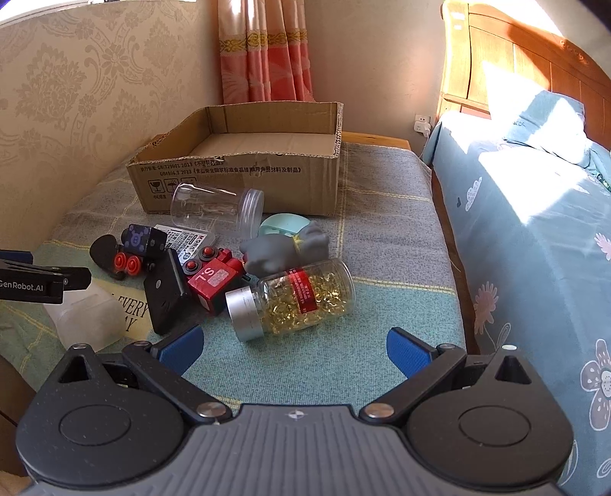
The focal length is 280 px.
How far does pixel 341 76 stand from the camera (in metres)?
1.20

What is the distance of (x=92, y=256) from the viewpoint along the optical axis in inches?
10.89

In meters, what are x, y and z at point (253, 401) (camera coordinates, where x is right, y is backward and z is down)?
(-0.029, -0.183, 0.099)

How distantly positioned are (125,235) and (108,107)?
1.203 feet

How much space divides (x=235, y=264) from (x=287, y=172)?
0.354ft

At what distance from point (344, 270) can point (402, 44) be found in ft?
4.68

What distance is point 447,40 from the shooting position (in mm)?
852

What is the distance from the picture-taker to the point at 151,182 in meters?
0.30

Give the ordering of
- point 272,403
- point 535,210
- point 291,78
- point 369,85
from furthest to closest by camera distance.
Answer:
1. point 369,85
2. point 291,78
3. point 535,210
4. point 272,403

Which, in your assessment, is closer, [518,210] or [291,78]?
[518,210]

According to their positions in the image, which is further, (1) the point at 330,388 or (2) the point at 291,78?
(2) the point at 291,78

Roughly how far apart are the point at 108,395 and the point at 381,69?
1552 millimetres

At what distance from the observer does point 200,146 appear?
17.63 inches

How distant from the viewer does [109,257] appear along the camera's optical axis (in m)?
0.27

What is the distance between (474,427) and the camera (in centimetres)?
4.4

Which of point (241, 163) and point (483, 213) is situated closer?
point (241, 163)

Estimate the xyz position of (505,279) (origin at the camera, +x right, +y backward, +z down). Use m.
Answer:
(0.513, -0.554, 0.042)

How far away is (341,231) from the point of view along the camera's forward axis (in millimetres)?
306

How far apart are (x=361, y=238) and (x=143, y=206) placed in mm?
277

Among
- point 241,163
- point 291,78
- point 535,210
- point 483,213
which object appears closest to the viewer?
point 241,163

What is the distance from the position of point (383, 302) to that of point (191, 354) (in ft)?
0.57

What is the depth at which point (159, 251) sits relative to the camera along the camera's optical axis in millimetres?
262

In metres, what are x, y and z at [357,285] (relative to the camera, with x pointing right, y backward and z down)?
(0.057, -0.254, 0.021)
